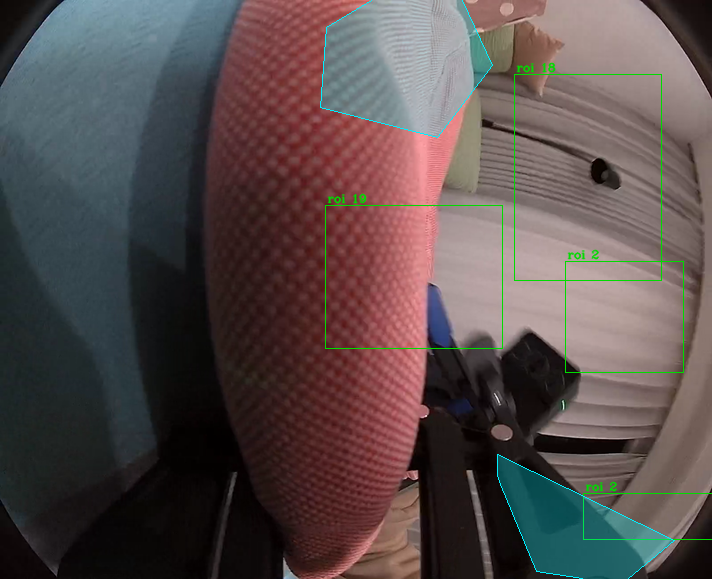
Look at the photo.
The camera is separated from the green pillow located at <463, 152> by 34.0 in.
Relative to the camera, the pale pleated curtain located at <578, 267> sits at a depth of 36.9 in.
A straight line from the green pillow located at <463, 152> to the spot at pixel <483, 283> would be 22.7 in long.
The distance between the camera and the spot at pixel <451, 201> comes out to 44.1 in.
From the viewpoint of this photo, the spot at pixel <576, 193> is 34.2 in away.
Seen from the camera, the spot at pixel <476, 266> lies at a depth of 44.5 in.
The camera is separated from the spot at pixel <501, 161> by 39.1 in.
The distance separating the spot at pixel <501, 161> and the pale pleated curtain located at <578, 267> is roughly 23.7 in.
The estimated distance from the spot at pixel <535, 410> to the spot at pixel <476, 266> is 42.0 in.
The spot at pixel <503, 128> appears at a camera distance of 38.1 in.
